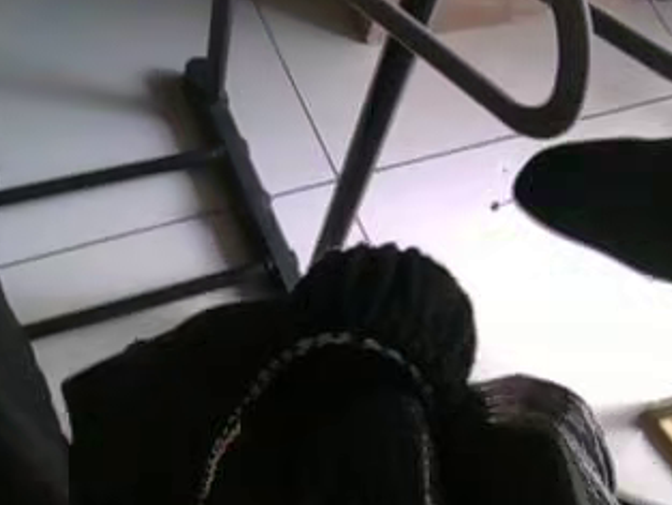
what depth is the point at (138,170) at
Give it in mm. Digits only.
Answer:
902
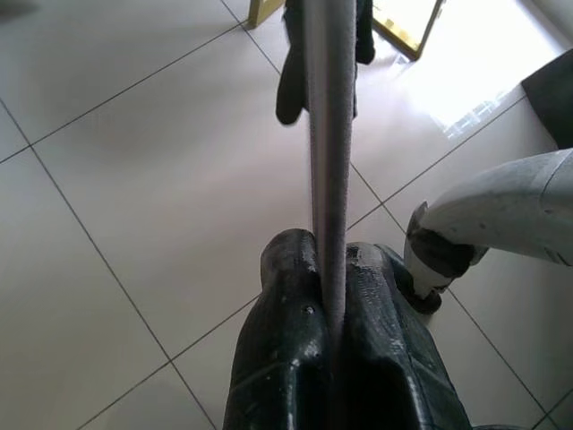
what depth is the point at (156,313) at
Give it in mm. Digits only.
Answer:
785
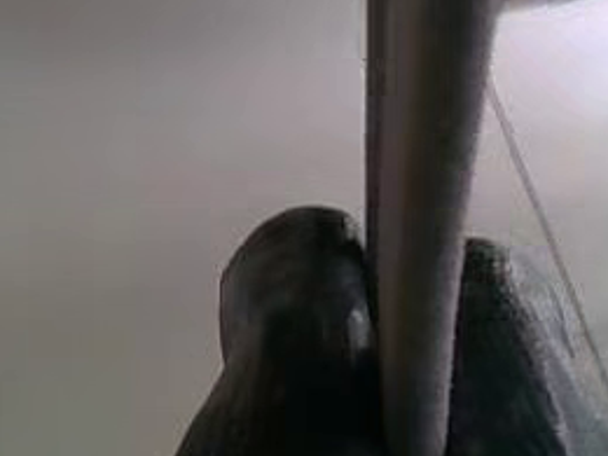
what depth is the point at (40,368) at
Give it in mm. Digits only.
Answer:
809
